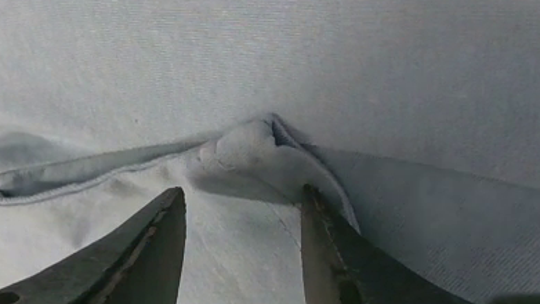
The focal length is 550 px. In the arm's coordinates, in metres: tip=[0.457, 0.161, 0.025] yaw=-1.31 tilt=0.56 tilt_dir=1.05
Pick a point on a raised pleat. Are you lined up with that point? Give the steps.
Raised pleat: at (253, 145)
Where the gripper would land: (259, 180)
Offset right in the image ~ -0.002 m
Offset up in the image ~ 0.011 m
Image right, in the arm's axes = (cos(yaw), sin(yaw)) = (cos(-1.31), sin(-1.31)) = (0.258, -0.966)
Image up, in the arm's axes = (-sin(yaw), cos(yaw)) = (0.966, 0.258)
Move = offset right * image right + offset up * image up = -0.002 * (0.258, -0.966) + 0.011 * (0.966, 0.258) = (0.010, 0.005) m
Target = tip + move = (0.457, 0.161) + (0.010, 0.005) = (0.467, 0.166) m
Length of the move = sqrt(0.010**2 + 0.005**2) = 0.011 m
Lined up (within 0.02 m)? 0.011 < 0.02, so yes
